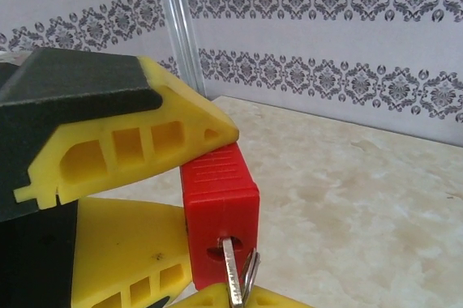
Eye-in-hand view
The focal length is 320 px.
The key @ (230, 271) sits 14 mm from the gripper's fingertips.
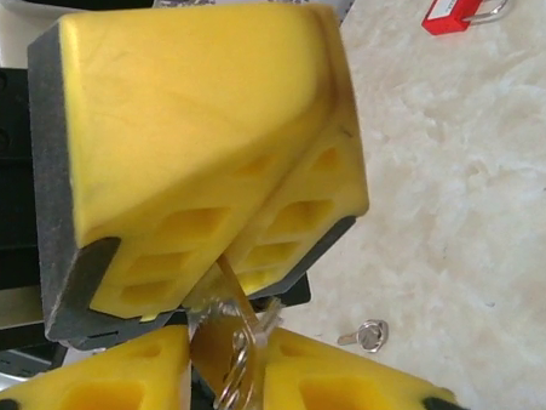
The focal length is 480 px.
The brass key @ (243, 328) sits 19 mm from the gripper's fingertips.
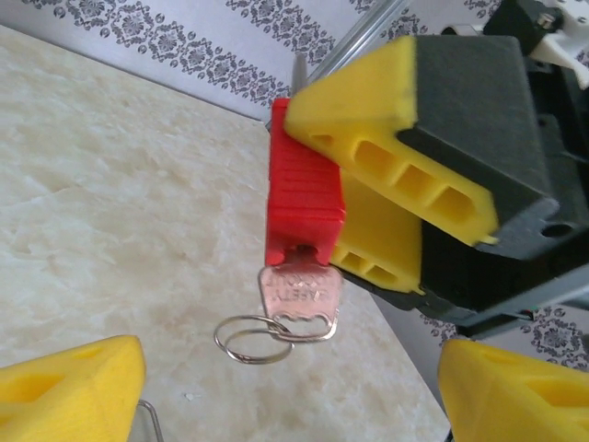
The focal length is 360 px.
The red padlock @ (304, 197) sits 41 mm from the gripper's fingertips.
